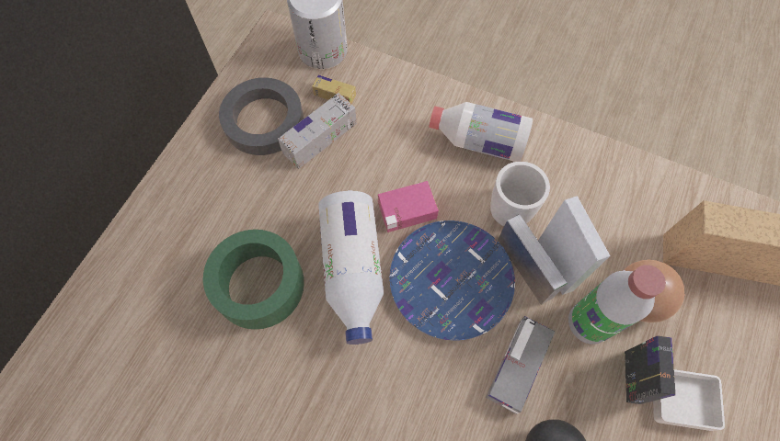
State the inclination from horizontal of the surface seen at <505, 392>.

0°

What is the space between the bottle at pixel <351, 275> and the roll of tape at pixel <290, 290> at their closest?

1.1 inches

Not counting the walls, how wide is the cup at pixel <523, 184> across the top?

2.2 inches

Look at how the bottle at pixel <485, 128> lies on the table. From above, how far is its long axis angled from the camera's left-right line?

17°

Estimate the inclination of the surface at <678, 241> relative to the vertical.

0°

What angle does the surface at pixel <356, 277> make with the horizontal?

8°

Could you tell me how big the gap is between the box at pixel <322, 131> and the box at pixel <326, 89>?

0.3 inches

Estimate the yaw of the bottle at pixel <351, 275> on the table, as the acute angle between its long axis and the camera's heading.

7°

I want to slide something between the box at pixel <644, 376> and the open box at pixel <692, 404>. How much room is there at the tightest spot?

0.6 inches

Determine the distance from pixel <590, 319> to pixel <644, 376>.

3.2 inches

